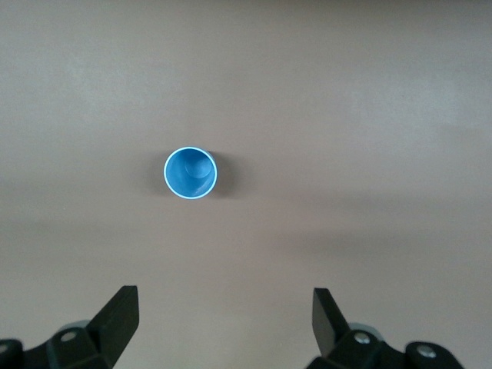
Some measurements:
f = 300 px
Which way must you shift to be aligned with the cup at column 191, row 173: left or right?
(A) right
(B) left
B
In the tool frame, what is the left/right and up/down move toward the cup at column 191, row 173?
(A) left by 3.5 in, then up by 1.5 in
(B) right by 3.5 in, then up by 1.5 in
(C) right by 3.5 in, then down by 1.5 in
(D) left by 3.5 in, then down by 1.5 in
A
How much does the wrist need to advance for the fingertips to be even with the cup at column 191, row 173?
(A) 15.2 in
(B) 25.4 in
A
